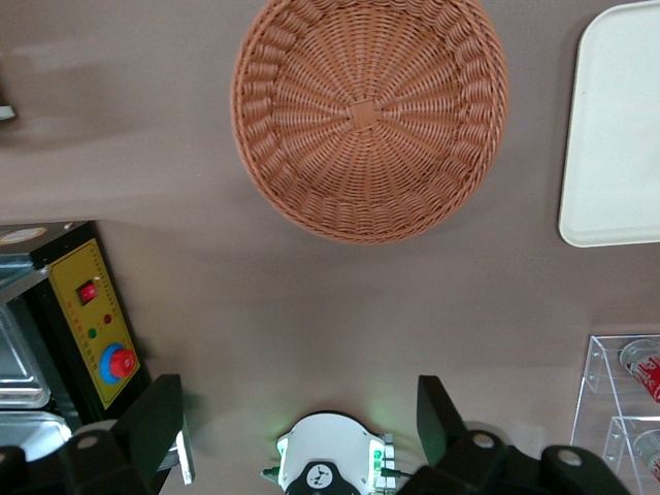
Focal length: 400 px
Prompt: what is distance of the spot at pixel 129,351 to the camera
Report lengths in centimeters.
Response: 61.3 centimeters.

Prompt: What distance separates the spot at pixel 260,387 from the camera in centimeters?
Response: 66.9 centimeters.

Prompt: Give me the range from the camera to the spot at pixel 270,410. Report lengths in centimeters.
Response: 68.9 centimeters.

Prompt: What's the depth of the spot at pixel 335,381 in this frame in centimeters?
Response: 64.7 centimeters.

Prompt: Report the depth value at the spot at pixel 278,369. Report lengths in centimeters.
Response: 64.9 centimeters.

